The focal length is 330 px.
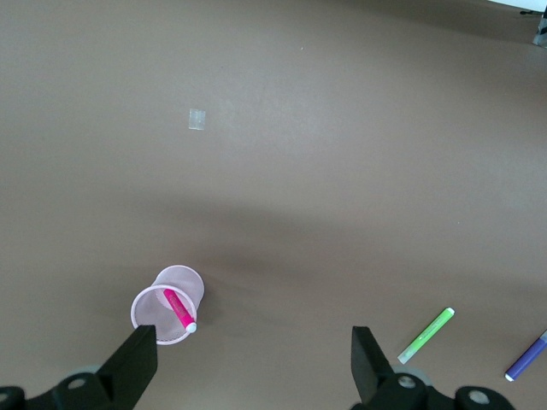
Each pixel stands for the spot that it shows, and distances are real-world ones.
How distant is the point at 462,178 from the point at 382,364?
1.704ft

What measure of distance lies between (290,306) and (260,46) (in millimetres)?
423

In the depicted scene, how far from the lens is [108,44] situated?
0.489 metres

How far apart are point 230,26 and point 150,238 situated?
1.157ft

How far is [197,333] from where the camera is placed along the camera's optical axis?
1.882ft

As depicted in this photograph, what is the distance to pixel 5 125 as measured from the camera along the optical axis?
0.502 meters

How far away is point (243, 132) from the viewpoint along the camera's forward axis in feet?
1.703

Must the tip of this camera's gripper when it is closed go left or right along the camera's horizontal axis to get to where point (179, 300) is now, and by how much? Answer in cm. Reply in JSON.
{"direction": "left", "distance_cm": 13.3}

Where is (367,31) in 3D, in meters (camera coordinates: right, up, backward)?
(0.140, 0.271, -0.501)

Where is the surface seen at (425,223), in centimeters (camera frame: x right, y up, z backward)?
(25.1, -2.5, -55.6)

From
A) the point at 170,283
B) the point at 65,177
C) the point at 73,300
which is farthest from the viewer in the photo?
the point at 73,300

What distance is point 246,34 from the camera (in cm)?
49.5

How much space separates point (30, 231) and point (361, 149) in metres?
0.550

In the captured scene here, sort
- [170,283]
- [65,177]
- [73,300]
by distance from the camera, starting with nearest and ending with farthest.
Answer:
[170,283]
[65,177]
[73,300]

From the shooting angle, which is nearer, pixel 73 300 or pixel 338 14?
pixel 338 14

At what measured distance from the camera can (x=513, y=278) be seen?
580mm

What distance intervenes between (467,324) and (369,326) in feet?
0.584

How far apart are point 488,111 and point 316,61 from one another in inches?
11.40

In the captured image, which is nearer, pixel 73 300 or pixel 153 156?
pixel 153 156

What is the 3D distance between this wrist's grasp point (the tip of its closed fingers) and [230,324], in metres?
0.436

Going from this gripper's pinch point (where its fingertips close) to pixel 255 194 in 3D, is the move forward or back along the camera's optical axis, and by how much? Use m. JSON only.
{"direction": "forward", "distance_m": 0.372}

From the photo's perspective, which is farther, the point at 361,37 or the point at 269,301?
the point at 269,301

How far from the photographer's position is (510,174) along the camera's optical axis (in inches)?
21.60

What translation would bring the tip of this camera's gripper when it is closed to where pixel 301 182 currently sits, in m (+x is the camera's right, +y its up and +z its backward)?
(0.051, 0.105, -0.372)

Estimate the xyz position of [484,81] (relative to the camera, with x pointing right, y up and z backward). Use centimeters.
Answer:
(33.0, 20.2, -52.1)

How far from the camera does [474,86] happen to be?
52.2 centimetres

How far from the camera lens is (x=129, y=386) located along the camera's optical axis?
123 mm
